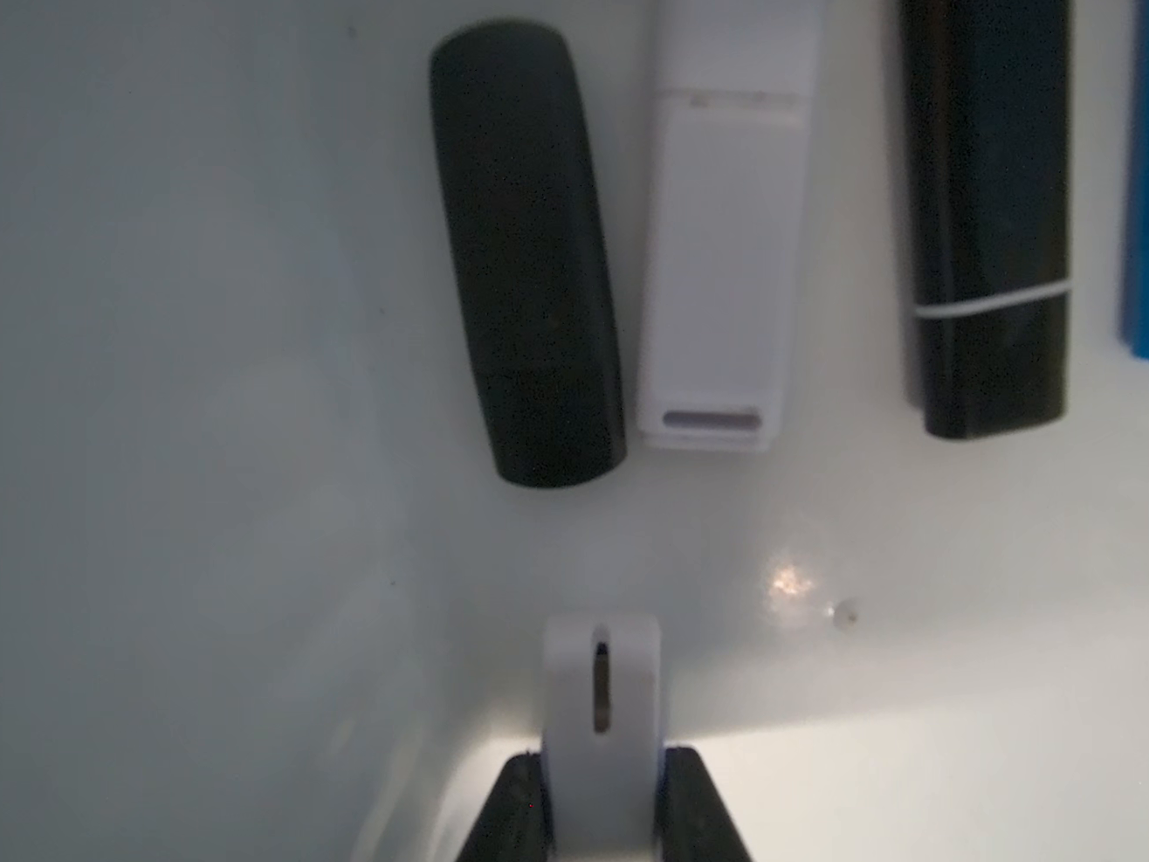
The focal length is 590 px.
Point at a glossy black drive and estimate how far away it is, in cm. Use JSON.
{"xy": [987, 168], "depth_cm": 7.1}
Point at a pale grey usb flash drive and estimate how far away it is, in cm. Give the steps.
Position in the image: (599, 701)
Opposite edges: (544, 757), (661, 758)
Span in pixels = sqrt((661 - 544)**2 + (758 - 757)**2) = 117 px
Physical span ~ 1.6 cm
Distance from the camera = focal length * physical span / span in pixels = 590 * 1.6 / 117 = 8.1 cm
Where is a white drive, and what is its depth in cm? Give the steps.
Position in the image: (722, 186)
Opposite edges: (652, 175), (806, 189)
Span in pixels = sqrt((806 - 652)**2 + (189 - 175)**2) = 155 px
Physical span ~ 1.9 cm
Distance from the camera = focal length * physical span / span in pixels = 590 * 1.9 / 155 = 7.2 cm
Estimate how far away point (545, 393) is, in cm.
7.7
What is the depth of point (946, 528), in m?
0.092
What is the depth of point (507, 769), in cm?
8.7
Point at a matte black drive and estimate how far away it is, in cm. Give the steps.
Position in the image: (525, 257)
Opposite edges: (453, 266), (604, 241)
Span in pixels = sqrt((604 - 453)**2 + (266 - 241)**2) = 153 px
Physical span ~ 1.9 cm
Distance from the camera = focal length * physical span / span in pixels = 590 * 1.9 / 153 = 7.3 cm
